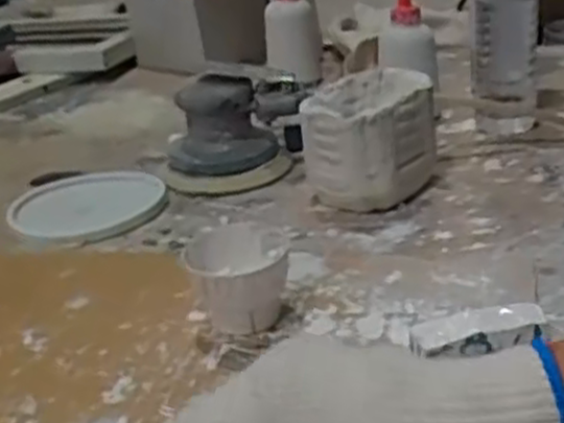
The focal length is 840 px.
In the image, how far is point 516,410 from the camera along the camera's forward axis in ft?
0.792

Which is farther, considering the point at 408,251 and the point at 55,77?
the point at 55,77

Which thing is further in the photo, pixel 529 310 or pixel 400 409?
pixel 529 310

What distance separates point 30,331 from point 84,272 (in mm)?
81

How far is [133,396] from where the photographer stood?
46.1cm

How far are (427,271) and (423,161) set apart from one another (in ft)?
0.475

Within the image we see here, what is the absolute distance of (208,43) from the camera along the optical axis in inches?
42.93

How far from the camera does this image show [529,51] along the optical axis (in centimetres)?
74.9

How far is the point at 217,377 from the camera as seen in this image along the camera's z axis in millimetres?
471

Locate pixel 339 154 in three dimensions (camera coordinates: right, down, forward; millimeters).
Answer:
(44, -44, 638)

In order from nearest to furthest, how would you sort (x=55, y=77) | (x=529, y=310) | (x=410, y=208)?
(x=529, y=310) < (x=410, y=208) < (x=55, y=77)

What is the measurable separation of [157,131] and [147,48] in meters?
0.300

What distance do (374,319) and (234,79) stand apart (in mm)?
313

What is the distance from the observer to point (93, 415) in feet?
1.490

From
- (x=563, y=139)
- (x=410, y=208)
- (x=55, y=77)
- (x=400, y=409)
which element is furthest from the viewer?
(x=55, y=77)

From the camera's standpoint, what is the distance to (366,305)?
52.0 cm

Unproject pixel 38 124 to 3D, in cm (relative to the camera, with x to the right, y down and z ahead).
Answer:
(-26.0, -9.3, 94.9)

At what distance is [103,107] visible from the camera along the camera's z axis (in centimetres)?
99.1

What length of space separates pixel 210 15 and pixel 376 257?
587 millimetres

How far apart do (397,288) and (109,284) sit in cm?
19.9

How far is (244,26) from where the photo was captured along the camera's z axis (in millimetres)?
1083

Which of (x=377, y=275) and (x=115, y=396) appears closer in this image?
(x=115, y=396)

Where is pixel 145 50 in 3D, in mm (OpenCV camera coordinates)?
(-176, -211, 1142)
